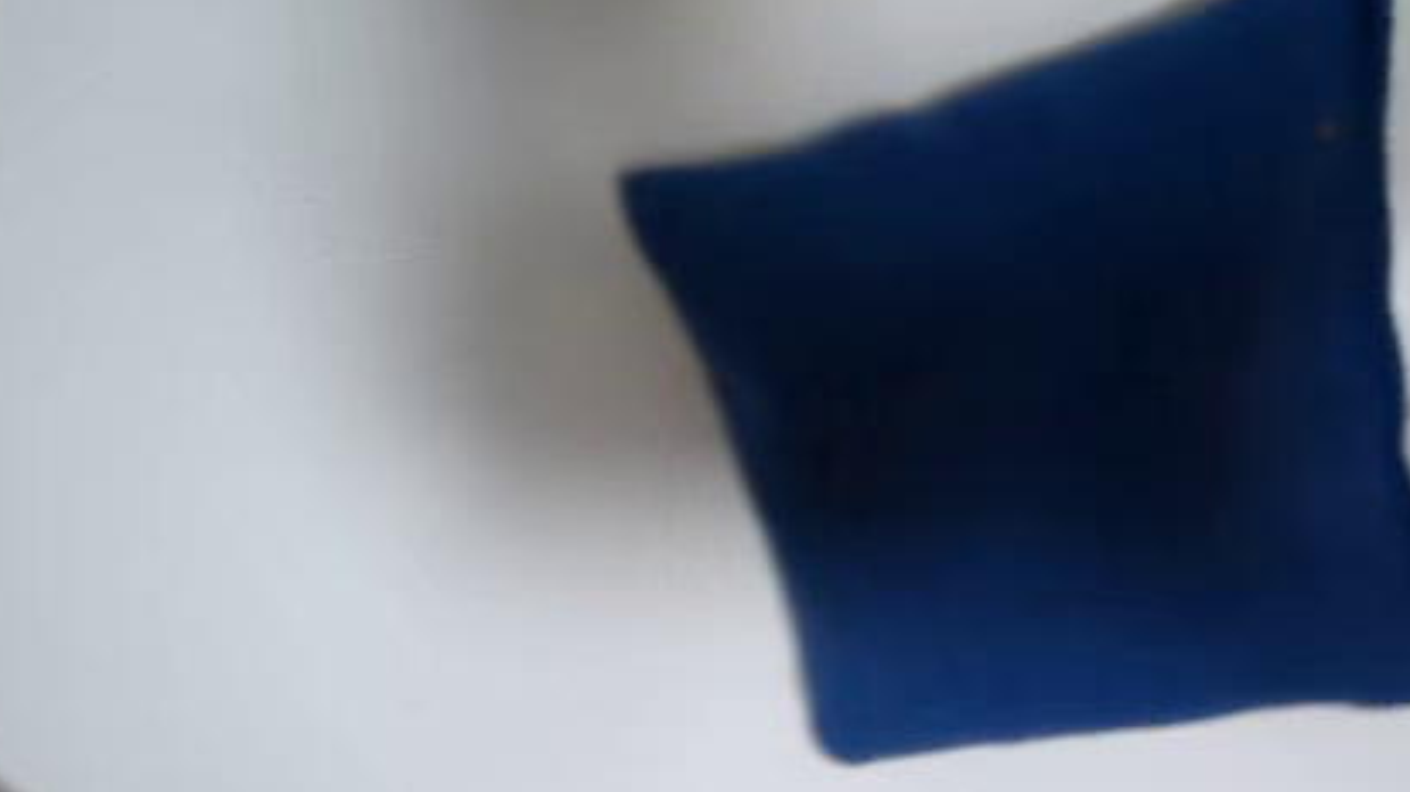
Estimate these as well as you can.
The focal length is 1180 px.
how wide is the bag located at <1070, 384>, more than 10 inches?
No
